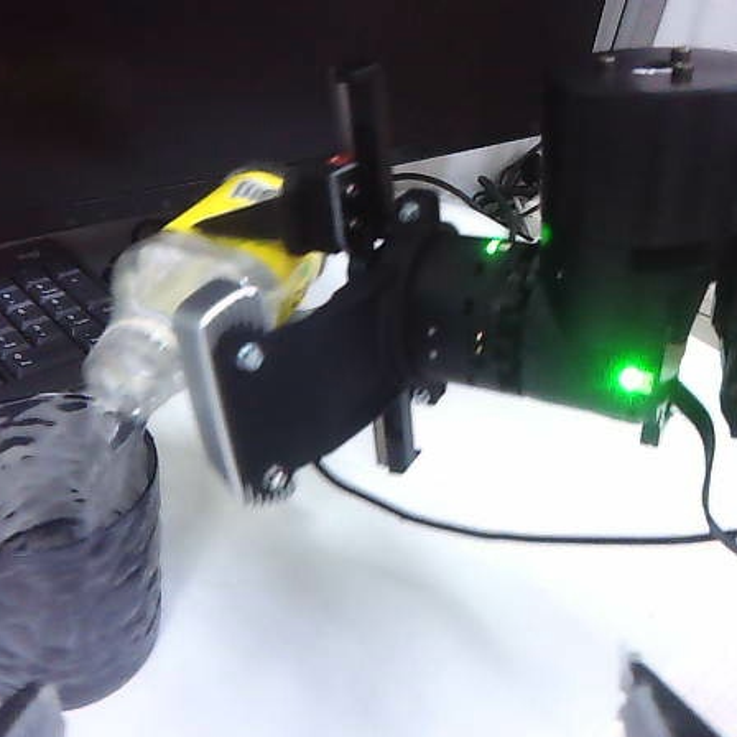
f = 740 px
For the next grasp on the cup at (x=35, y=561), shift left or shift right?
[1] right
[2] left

2

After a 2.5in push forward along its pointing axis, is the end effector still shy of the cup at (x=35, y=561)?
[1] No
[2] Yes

2

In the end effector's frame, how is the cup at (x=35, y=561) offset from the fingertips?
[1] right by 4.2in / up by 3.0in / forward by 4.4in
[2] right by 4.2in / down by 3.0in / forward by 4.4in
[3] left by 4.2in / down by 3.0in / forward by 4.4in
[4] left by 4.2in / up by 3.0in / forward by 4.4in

3

